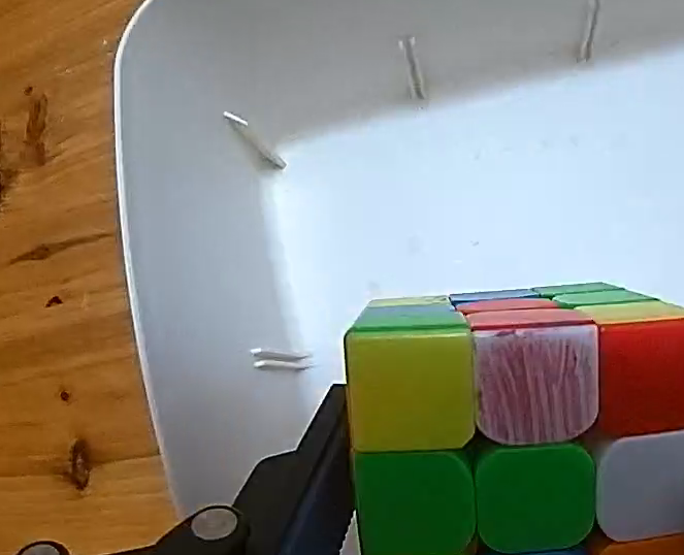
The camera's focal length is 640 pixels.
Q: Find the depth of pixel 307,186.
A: 20.9 centimetres
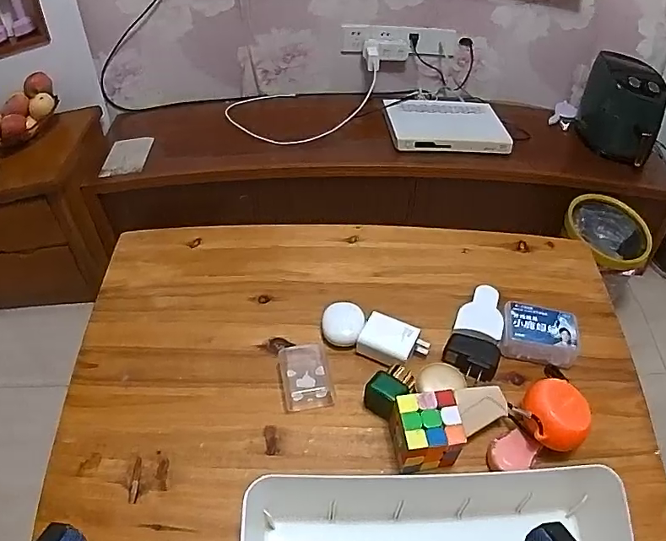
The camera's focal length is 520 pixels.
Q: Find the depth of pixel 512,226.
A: 144.4 centimetres
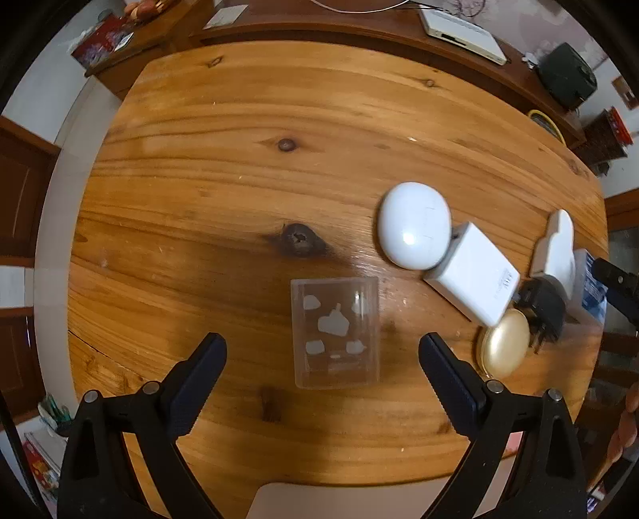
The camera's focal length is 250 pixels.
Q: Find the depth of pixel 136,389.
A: 14.3 centimetres
